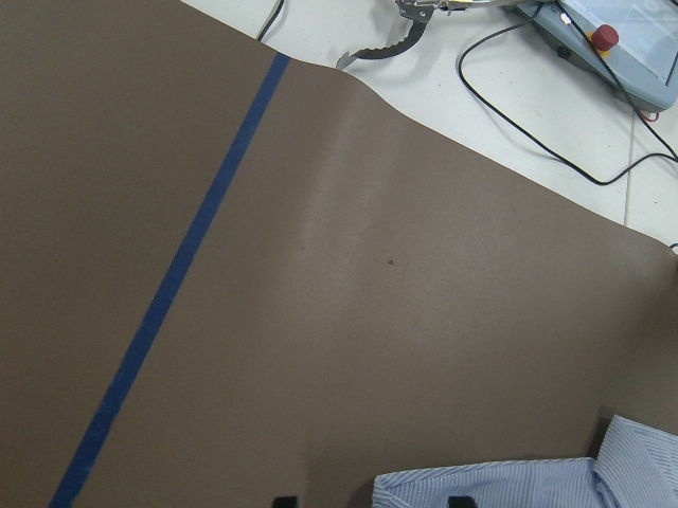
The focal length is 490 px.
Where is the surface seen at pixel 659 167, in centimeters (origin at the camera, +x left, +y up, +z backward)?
(-39.7, 11.1, -60.9)

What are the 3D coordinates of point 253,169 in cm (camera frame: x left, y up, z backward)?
(5.5, 5.6, -31.6)

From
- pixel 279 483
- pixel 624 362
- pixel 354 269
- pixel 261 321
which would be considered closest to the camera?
pixel 279 483

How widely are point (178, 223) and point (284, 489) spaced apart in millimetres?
160

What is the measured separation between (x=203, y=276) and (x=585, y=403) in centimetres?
27.0

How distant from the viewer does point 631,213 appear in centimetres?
56.7

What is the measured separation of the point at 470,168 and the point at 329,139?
4.42 inches

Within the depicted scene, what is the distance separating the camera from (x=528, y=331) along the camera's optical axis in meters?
0.34

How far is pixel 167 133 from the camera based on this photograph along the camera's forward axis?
0.30m

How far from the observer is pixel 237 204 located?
305mm

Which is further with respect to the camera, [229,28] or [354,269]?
[229,28]

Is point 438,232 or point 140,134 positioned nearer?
point 140,134

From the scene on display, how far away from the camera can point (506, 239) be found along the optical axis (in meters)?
0.36

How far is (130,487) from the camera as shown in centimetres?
24.1

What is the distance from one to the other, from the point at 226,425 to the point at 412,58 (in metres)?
0.43

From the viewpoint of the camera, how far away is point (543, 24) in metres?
0.59

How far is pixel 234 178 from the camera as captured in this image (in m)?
0.31

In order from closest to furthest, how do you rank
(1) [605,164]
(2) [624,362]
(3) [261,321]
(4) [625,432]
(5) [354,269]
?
1. (3) [261,321]
2. (5) [354,269]
3. (4) [625,432]
4. (2) [624,362]
5. (1) [605,164]

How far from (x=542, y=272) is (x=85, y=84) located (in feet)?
1.09

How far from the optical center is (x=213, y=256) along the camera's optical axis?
11.43 inches

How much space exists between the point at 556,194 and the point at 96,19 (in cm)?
35.3

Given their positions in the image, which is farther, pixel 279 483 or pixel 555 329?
pixel 555 329

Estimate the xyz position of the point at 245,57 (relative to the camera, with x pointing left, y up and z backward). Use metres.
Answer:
(0.065, 0.138, -0.341)
